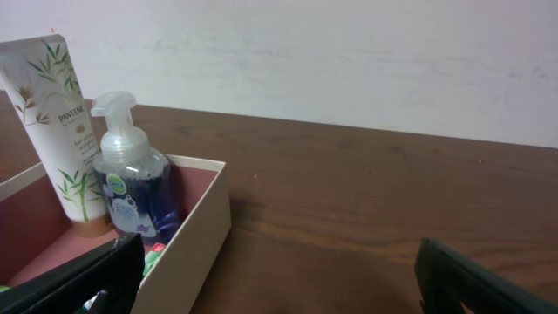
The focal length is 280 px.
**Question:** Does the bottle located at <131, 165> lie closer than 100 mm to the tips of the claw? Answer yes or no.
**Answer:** No

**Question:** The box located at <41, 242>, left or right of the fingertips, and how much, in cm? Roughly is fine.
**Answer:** Left: 25 cm

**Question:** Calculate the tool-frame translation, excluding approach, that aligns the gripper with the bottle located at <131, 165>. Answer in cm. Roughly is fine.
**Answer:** Left: 13 cm, down: 4 cm

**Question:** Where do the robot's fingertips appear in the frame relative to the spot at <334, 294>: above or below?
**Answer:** Above

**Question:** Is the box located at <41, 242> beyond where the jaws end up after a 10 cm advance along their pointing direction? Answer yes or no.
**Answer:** Yes

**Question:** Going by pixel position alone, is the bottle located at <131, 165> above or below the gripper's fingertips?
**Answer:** Above

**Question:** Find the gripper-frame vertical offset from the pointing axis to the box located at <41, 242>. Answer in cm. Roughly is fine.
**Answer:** Down: 14 cm

